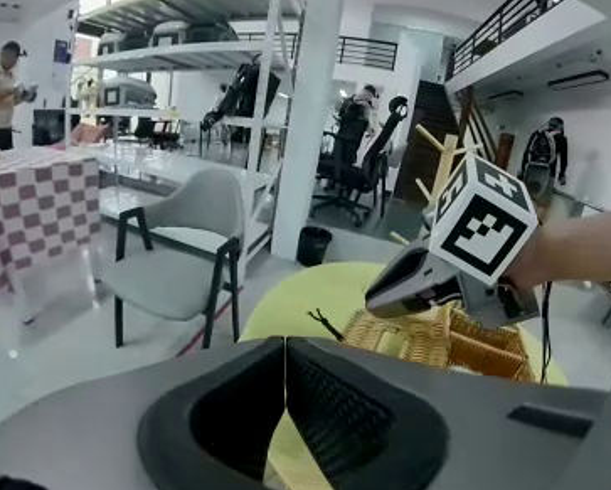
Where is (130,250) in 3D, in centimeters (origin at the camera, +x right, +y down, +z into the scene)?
(-132.7, 6.8, 169.3)

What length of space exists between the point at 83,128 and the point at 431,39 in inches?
302.83

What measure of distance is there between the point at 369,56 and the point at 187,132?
5.16m

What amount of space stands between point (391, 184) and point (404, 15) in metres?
5.18

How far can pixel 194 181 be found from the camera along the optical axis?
1023 millimetres

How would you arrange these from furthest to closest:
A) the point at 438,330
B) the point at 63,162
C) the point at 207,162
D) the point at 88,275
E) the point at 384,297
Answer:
1. the point at 207,162
2. the point at 88,275
3. the point at 63,162
4. the point at 438,330
5. the point at 384,297

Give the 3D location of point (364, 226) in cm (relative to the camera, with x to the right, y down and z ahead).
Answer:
(51.8, -15.7, 221.6)

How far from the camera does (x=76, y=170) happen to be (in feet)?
3.10

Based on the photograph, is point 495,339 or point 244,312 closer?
point 495,339

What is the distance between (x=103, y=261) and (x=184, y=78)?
19.943 ft

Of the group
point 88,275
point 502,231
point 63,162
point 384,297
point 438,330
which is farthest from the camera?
point 88,275

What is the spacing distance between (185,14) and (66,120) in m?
1.41

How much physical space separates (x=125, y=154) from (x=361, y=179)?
79.76 inches

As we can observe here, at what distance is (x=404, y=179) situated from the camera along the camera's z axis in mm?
3565

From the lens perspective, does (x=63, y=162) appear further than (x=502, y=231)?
Yes

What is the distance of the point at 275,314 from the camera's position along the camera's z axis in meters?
0.44

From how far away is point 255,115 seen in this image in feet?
4.07

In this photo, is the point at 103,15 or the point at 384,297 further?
the point at 103,15

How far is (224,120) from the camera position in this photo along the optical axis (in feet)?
4.19

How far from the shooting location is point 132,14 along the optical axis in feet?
4.09

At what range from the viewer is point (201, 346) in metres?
1.15

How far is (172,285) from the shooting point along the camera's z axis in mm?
836

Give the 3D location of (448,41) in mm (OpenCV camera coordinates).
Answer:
(3846, -5093, 4933)
